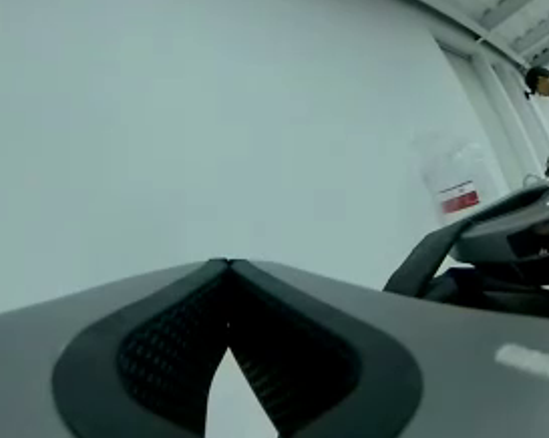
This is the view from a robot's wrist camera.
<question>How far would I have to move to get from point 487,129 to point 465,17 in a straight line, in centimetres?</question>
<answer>116.7 cm</answer>
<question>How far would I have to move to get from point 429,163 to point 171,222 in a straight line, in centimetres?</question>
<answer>110.6 cm</answer>
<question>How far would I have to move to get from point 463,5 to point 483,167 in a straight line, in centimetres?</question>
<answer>258.3 cm</answer>
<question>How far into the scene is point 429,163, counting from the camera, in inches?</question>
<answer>50.5 in</answer>
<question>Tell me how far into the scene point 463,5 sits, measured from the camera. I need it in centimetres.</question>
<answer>246.2 cm</answer>
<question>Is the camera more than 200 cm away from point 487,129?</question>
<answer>Yes</answer>
